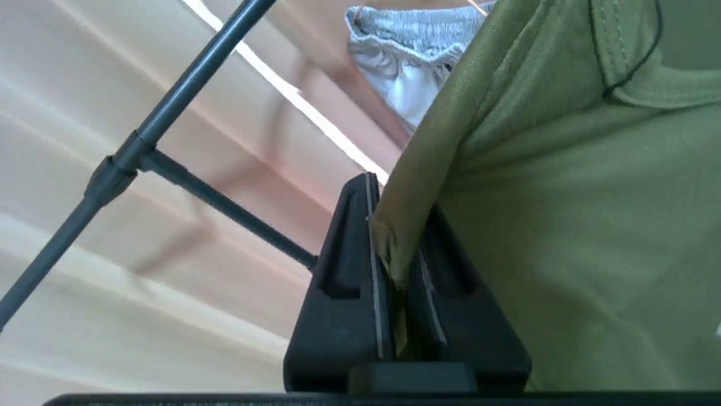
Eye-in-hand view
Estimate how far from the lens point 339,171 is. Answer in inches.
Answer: 26.2
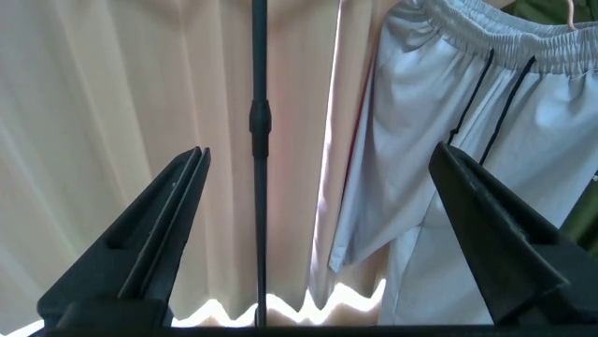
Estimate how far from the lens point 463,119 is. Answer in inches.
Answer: 16.8
